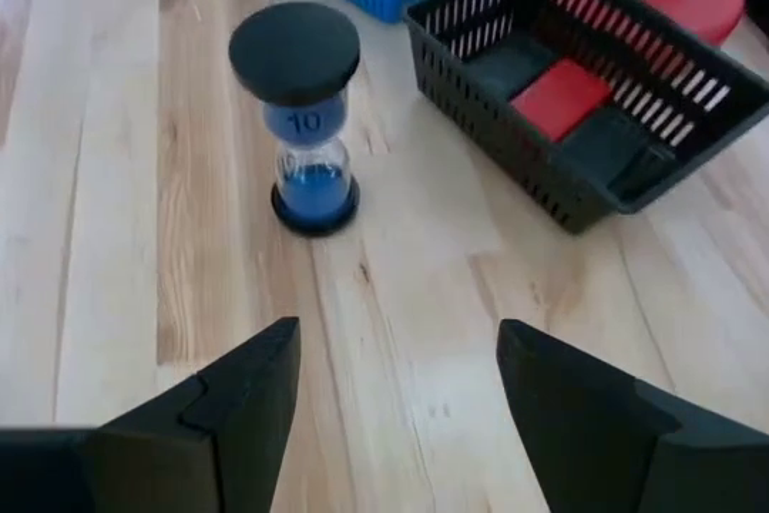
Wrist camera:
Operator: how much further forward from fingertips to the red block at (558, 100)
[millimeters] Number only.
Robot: 177
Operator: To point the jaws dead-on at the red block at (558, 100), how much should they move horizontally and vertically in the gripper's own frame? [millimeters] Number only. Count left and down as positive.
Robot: -102, -48
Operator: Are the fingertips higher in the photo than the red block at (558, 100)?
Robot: no
